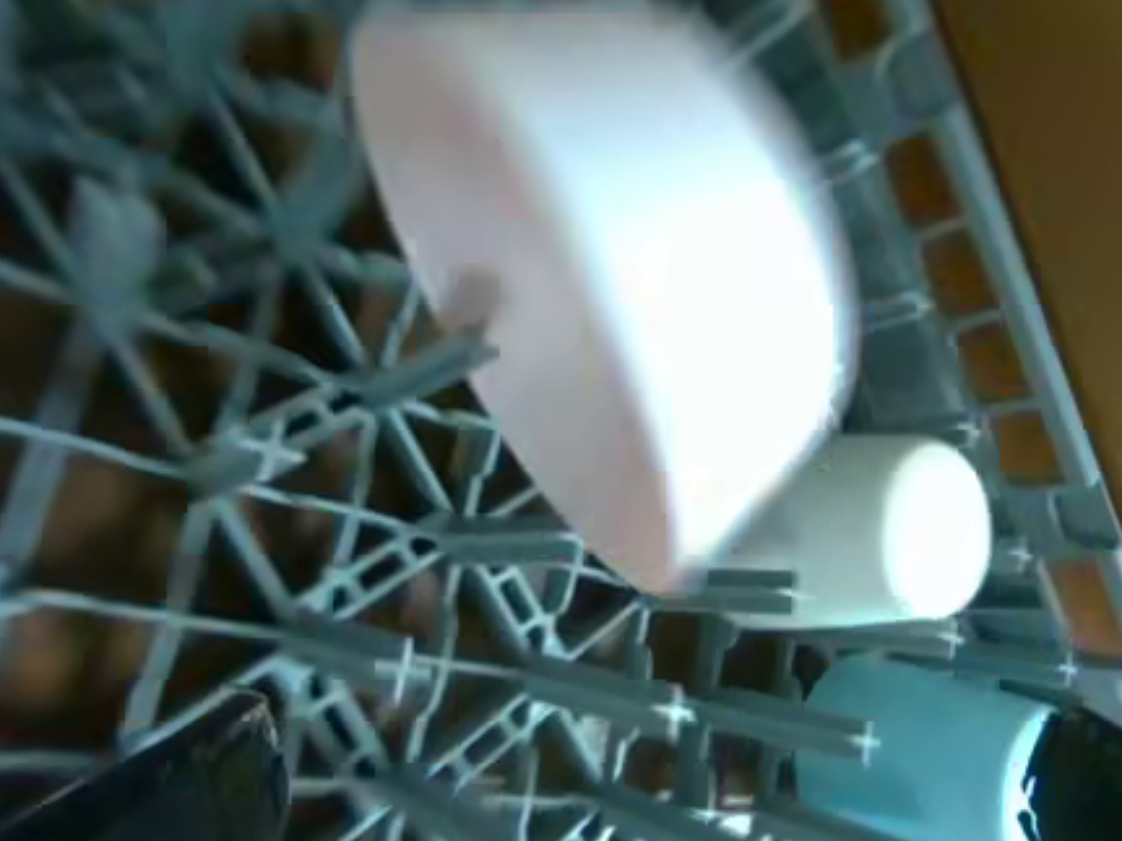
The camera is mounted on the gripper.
Q: Which way should the camera pan to bring the pale cup to the middle of the frame: right or left? Return JSON.
A: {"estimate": "right"}
Q: If the camera pans left, does the pale cup leave the frame later or earlier than whatever is at the centre right now? Return JSON.
A: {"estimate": "earlier"}
